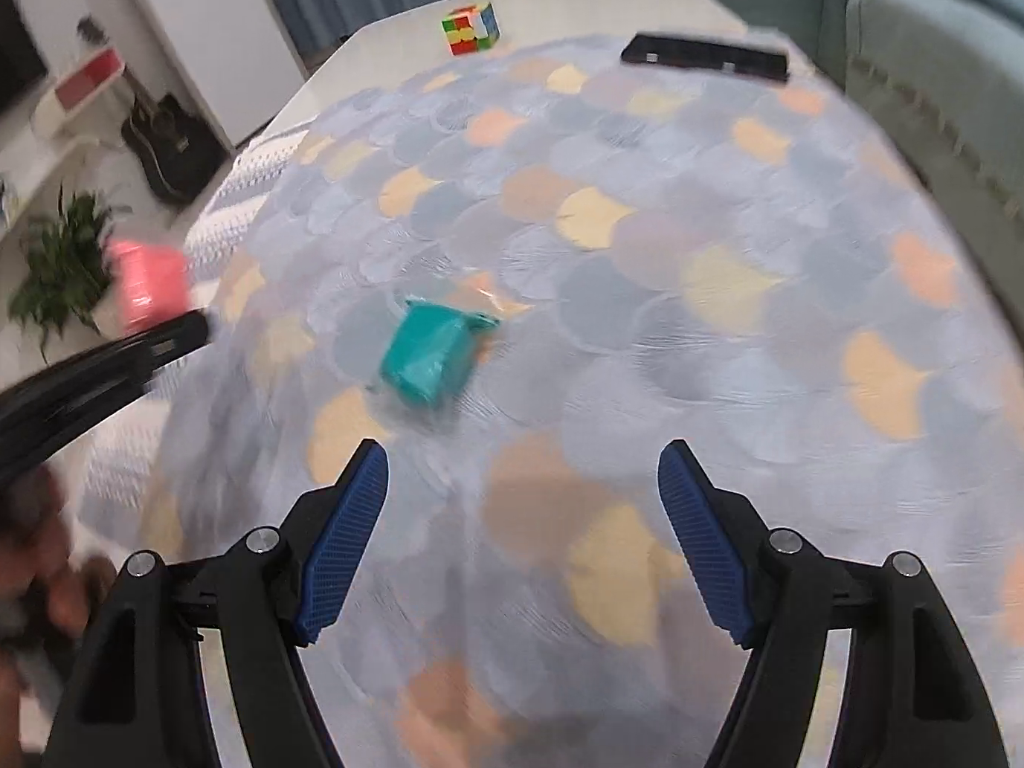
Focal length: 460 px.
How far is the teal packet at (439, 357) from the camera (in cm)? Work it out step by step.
Real span ≈ 4.2 cm
Endpoints: (391, 338), (472, 371)
Span in the image = √((472 - 391)² + (371 - 338)²) = 87 px
Depth = focal length × real span / span in the image = 460 × 4.2 / 87 = 22.2 cm
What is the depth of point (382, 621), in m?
0.152
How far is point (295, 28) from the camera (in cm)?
160.3
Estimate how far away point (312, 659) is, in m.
0.142
